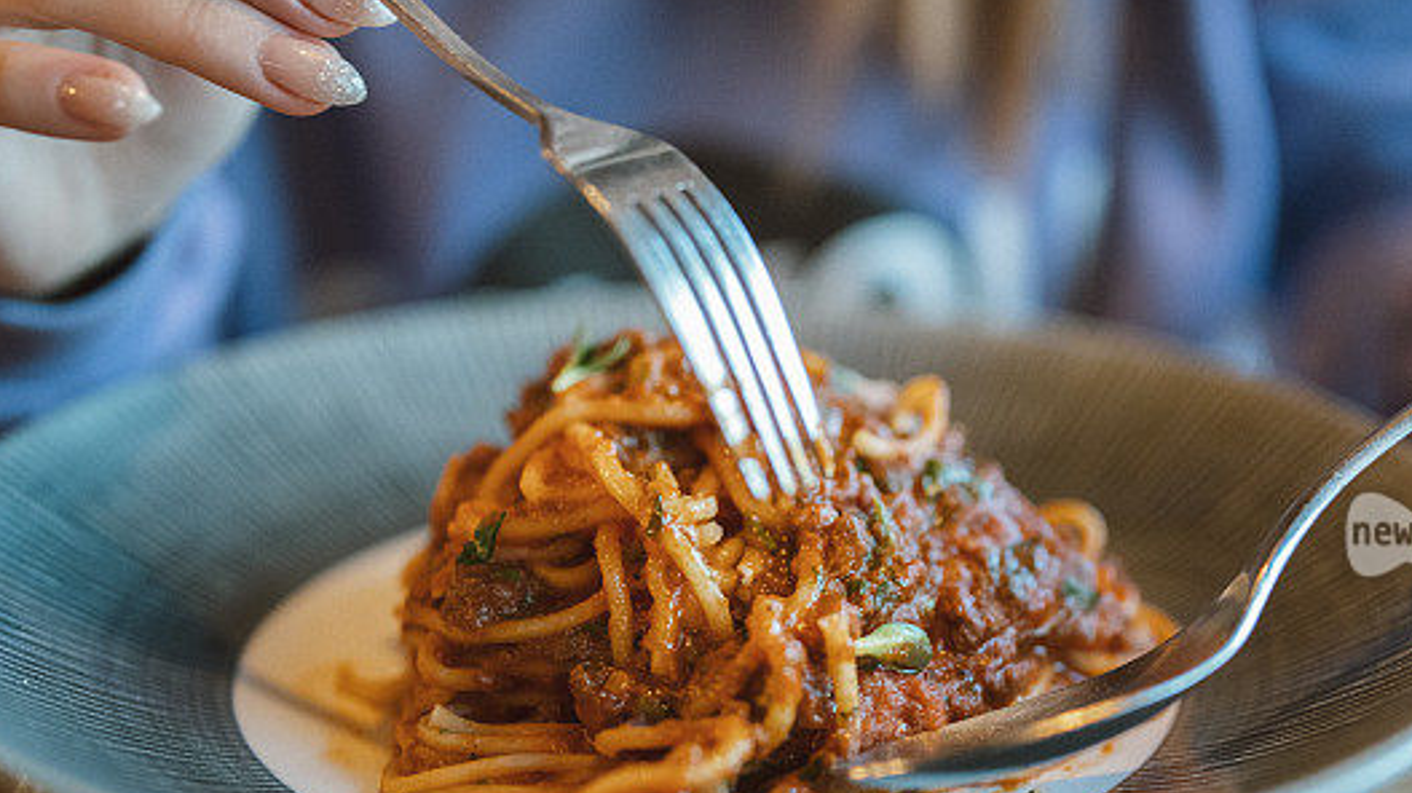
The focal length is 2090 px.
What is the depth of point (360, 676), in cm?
36.3
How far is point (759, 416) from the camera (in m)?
0.342
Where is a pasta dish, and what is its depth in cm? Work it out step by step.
Position in the image: (719, 617)
Edge pixels: (381, 692), (1105, 542)
Apparent span = √((1105 − 381)² + (692 − 542)²) = 739 px
Real span ≈ 12.3 cm
Depth = focal length × real span / apparent span = 2090 × 12.3 / 739 = 34.8 cm
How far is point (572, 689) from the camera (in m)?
0.345
